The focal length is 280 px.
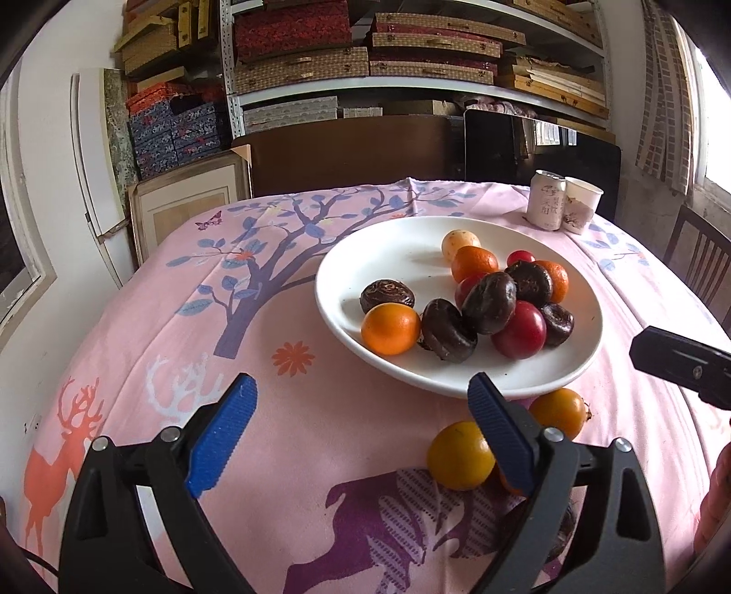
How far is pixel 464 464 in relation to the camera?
110 millimetres

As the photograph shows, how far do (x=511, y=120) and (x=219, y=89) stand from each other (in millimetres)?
1277

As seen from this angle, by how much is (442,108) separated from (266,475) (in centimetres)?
131.5

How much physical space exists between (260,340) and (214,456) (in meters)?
0.158

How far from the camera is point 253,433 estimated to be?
6.12 inches

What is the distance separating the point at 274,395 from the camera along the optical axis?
7.06 inches

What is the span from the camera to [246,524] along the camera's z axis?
0.108m

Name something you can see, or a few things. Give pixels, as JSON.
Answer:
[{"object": "wooden chair", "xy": [699, 261]}, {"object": "white plate", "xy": [457, 384]}]

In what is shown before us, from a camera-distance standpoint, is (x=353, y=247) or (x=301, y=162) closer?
(x=353, y=247)

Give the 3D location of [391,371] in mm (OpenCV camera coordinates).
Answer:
(16, 38, 147)

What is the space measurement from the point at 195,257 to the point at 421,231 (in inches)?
12.32

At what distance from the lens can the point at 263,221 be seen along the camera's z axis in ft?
1.397

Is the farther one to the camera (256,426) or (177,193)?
(177,193)

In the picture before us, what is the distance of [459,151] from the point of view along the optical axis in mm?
991

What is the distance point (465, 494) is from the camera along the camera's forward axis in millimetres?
119

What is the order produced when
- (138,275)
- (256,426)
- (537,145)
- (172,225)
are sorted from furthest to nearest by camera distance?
(172,225) → (537,145) → (138,275) → (256,426)

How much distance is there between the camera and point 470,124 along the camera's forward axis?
86.3 centimetres

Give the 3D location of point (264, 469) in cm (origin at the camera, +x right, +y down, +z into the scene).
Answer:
(-5.7, 9.9, 13.7)
